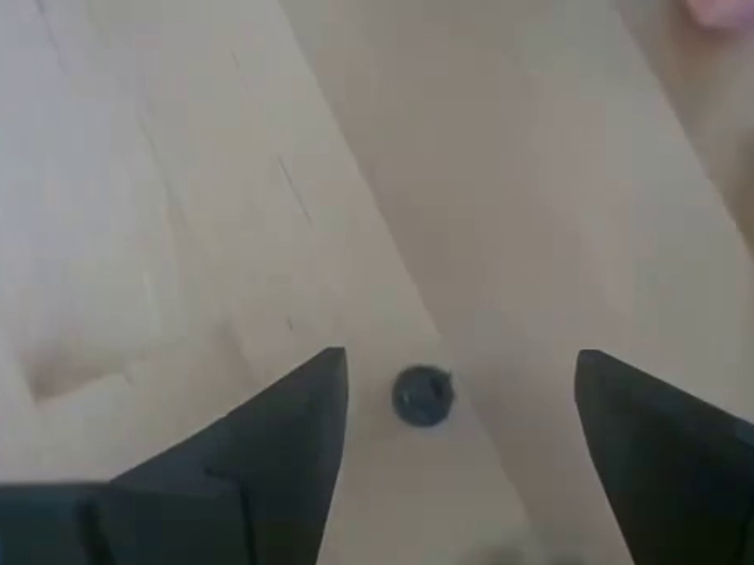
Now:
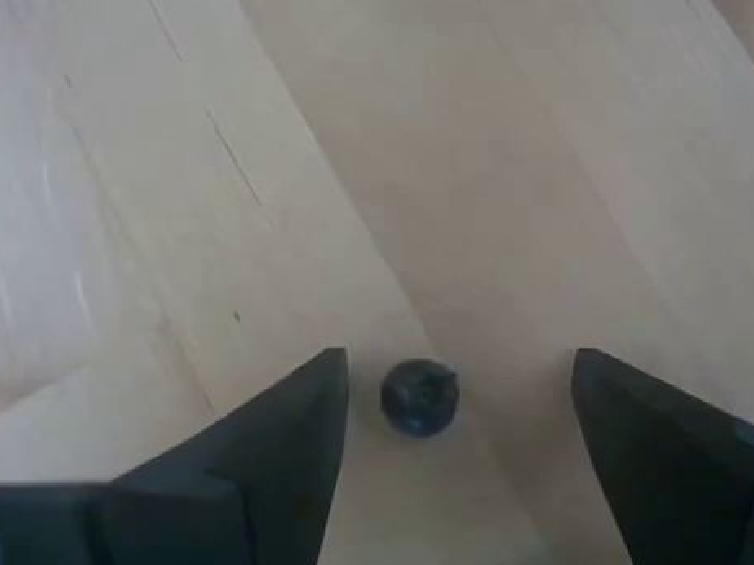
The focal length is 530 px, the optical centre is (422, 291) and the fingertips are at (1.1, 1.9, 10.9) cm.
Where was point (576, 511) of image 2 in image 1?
[558, 492]
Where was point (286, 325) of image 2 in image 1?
[327, 332]
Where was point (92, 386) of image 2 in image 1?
[155, 373]
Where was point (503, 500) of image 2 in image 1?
[496, 481]
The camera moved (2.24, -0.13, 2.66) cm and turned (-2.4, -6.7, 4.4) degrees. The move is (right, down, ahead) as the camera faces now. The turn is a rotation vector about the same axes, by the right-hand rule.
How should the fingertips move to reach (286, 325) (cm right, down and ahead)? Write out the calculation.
In image 1: (327, 332)
Lens distortion: small
With the camera's turn undone = (327, 332) rotated by (2.4, 6.7, -4.4) degrees = (393, 314)
Parallax in x = 393 - 286 = 107 px
Pixels from centre = 393 - 422 = -29 px
Depth = (focal length * move right - pixels from centre * move ahead) / parallax = (530 * 2.24 - (-29) * 2.66) / 107 = (1187.2 - (-77.14)) / 107 = 1264.34 / 107 = 11.8 cm
Right of the camera = (x - centre x) * depth / focal length = (286 - 422) * 11.8 / 530 = -3.0 cm
Down from the camera = (y - centre y) * depth / focal length = (325 - 291) * 11.8 / 530 = 0.8 cm
Offset = (right, down, depth) - fingertips = (-3.0, 0.8, 11.8) - (1.1, 1.9, 10.9) = (-4.1, -1.1, 0.9) cm
Between the fingers? maybe
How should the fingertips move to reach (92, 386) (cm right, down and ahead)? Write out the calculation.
In image 1: (155, 373)
Lens distortion: small
With the camera's turn undone = (155, 373) rotated by (2.4, 6.7, -4.4) degrees = (236, 364)
Parallax in x = 236 - 92 = 144 px
Pixels from centre = 236 - 422 = -186 px
Depth = (focal length * move right - pixels from centre * move ahead) / parallax = (530 * 2.24 - (-186) * 2.66) / 144 = (1187.2 - (-494.76)) / 144 = 1681.96 / 144 = 11.7 cm
Right of the camera = (x - centre x) * depth / focal length = (92 - 422) * 11.7 / 530 = -7.3 cm
Down from the camera = (y - centre y) * depth / focal length = (386 - 291) * 11.7 / 530 = 2.1 cm
Offset = (right, down, depth) - fingertips = (-7.3, 2.1, 11.7) - (1.1, 1.9, 10.9) = (-8.4, 0.2, 0.8) cm
Between the fingers? no
